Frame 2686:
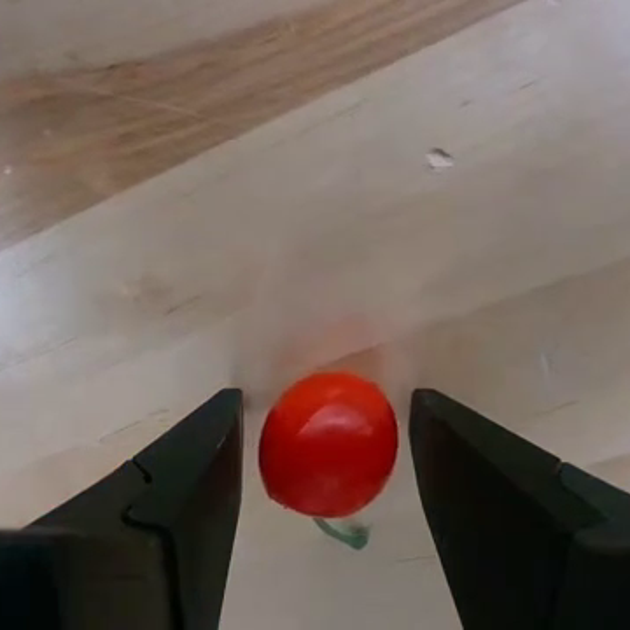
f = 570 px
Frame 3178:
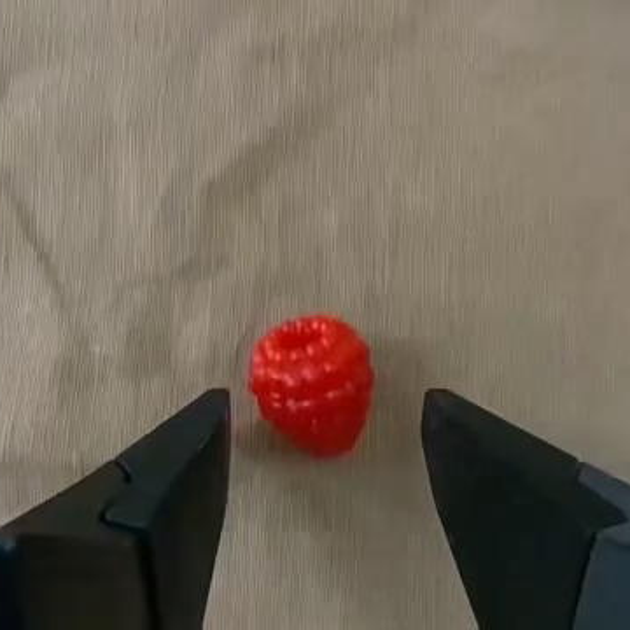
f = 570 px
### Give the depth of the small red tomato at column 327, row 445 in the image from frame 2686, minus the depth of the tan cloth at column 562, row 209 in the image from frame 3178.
-0.028 meters

